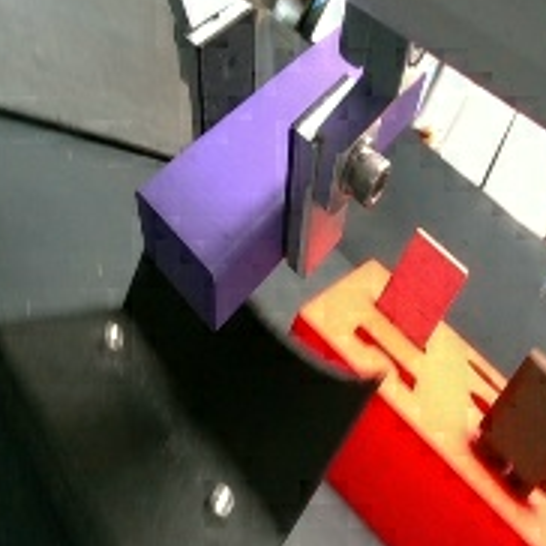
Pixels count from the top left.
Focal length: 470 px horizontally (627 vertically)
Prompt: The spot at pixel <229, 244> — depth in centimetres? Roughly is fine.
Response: 11

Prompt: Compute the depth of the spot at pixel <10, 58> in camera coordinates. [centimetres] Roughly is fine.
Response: 33

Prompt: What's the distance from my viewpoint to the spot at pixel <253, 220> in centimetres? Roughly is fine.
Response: 12

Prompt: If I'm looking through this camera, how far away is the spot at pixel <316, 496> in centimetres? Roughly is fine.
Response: 24

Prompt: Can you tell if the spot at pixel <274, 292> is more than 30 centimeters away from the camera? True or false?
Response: true

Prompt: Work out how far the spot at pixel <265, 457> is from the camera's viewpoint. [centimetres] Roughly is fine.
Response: 20

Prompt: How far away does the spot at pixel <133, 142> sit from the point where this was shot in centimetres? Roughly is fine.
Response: 42

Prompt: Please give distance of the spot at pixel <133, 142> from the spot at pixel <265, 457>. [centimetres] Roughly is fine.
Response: 30

